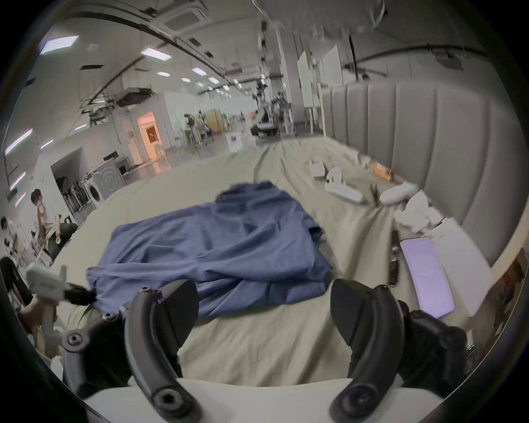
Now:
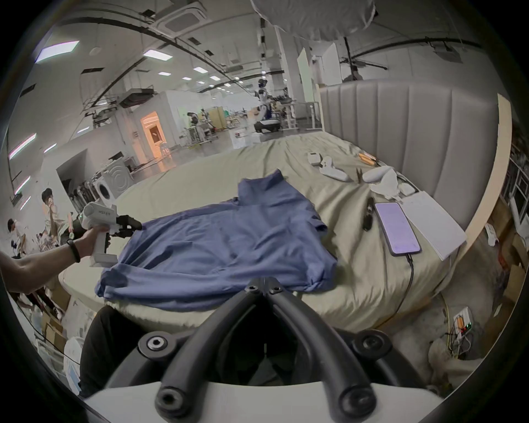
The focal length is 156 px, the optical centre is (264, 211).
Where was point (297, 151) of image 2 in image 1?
[295, 159]
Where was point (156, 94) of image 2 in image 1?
[153, 94]
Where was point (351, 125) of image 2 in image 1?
[360, 130]
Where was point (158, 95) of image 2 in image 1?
[155, 95]
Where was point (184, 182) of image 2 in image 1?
[161, 193]
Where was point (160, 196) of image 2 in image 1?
[133, 208]
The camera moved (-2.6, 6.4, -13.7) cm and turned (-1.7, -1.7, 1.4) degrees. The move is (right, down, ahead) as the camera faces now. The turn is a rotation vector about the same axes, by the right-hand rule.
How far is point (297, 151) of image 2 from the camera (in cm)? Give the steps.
In image 1: (295, 159)
Lens distortion: small
Corrected for the turn = (295, 159) rotated by (1.7, 1.7, -1.4) degrees = (299, 153)
Disparity in x = 299 - 297 = 2 px, too small to triangulate
Depth ≈ 76.2 cm
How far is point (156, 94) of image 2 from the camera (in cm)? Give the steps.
In image 1: (153, 94)
Lens distortion: too large to triangulate
Depth ≈ 459.6 cm
